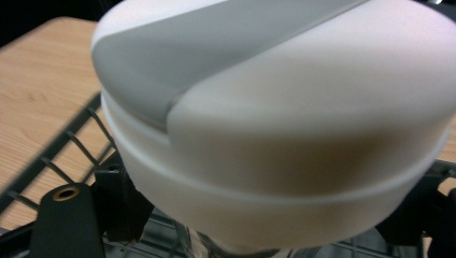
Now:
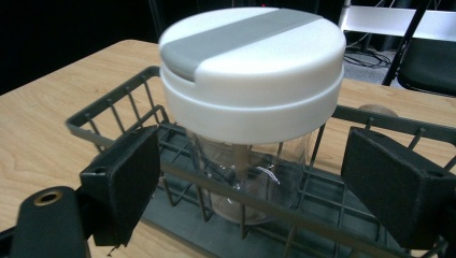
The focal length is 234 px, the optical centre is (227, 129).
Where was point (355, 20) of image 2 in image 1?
out of view
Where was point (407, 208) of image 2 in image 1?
on the gripper
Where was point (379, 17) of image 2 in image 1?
out of view
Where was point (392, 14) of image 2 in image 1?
out of view
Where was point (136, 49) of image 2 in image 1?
[74, 33]
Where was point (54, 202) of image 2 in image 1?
on the gripper
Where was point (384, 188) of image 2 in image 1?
on the gripper
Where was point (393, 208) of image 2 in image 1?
on the gripper
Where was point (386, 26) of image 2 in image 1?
out of view
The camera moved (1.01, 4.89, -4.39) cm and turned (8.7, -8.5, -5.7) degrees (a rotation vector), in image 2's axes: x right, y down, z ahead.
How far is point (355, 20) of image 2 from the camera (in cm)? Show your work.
In image 1: out of view, so can't triangulate
Depth ≈ 134.4 cm
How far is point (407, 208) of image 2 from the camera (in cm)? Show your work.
In image 1: it moves with the camera, so can't triangulate
Depth ≈ 6.6 cm
